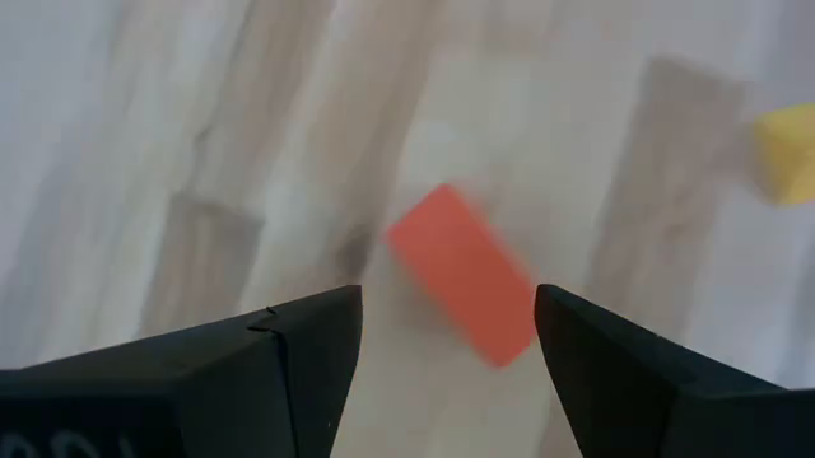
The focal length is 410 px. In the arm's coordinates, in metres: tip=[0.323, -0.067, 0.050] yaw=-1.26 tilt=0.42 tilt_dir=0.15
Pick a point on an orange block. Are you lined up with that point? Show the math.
Orange block: at (448, 248)
Spot straight below the gripper: (437, 296)
Offset right in the image ≈ 0.004 m
Offset up in the image ≈ 0.016 m
Image right, in the arm's axes = (cos(yaw), sin(yaw)) = (cos(-1.26), sin(-1.26)) = (0.306, -0.952)
Image up, in the arm's axes = (-sin(yaw), cos(yaw)) = (0.952, 0.306)
Move = offset right × image right + offset up × image up = 0.004 × (0.306, -0.952) + 0.016 × (0.952, 0.306) = (0.016, 0.001) m
New position = tip + move = (0.323, -0.067) + (0.016, 0.001) = (0.339, -0.066) m
Length of the move = √(0.016² + 0.001²) = 0.016 m
Lined up (within 0.02 m)? 0.016 < 0.02, so yes
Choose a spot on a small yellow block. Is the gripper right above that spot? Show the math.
Small yellow block: at (785, 126)
Spot straight below the gripper: (437, 296)
Offset right in the image ≈ 0.150 m
Offset up in the image ≈ 0.068 m
Image right, in the arm's axes = (cos(yaw), sin(yaw)) = (cos(-1.26), sin(-1.26)) = (0.306, -0.952)
Image up, in the arm's axes = (-sin(yaw), cos(yaw)) = (0.952, 0.306)
Move = offset right × image right + offset up × image up = 0.150 × (0.306, -0.952) + 0.068 × (0.952, 0.306) = (0.111, -0.122) m
New position = tip + move = (0.323, -0.067) + (0.111, -0.122) = (0.434, -0.189) m
Length of the move = √(0.111² + (-0.122)²) = 0.165 m
Lined up (within 0.02 m)? 0.165 ≥ 0.02, so no
